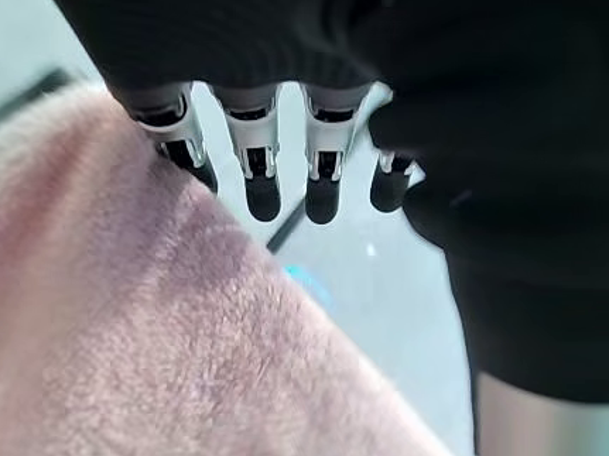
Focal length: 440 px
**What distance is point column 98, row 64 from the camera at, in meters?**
Maybe 0.094 m.

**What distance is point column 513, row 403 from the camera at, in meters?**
Maybe 0.067 m.

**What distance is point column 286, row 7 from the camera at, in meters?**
Maybe 0.068 m.

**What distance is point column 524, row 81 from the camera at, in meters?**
Maybe 0.052 m.

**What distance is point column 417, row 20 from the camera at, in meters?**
Maybe 0.056 m.

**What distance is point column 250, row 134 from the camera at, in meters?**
Maybe 0.152 m.

